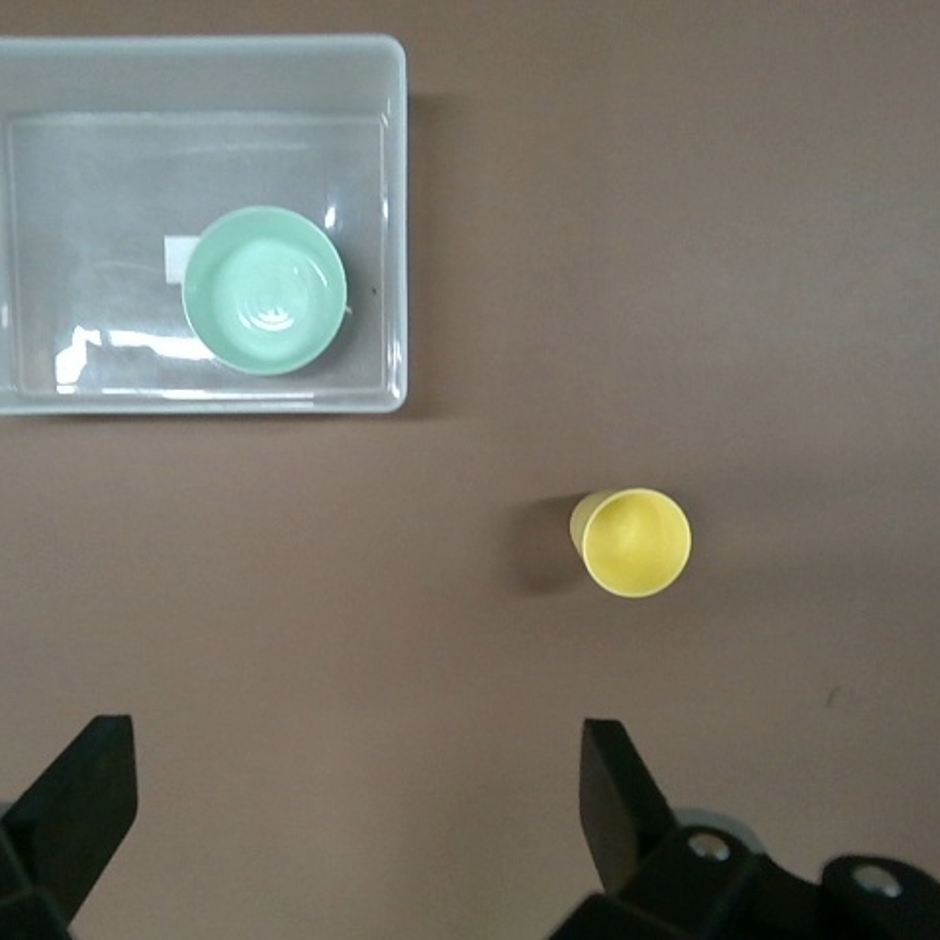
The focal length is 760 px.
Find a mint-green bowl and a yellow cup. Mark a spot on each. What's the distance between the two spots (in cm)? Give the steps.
Mint-green bowl: at (267, 282), depth: about 59.3 cm
Yellow cup: at (631, 533), depth: about 57.4 cm
Offset across the image: about 34.0 cm
Depth offset = 59.3 - 57.4 = 1.9 cm
Distance = sqrt(offset across the image^2 + depth offset^2) = sqrt(34.0^2 + 1.9^2) = 34.1 cm
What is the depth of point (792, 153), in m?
0.59
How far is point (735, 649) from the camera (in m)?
0.63
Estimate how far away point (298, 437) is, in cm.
60.3
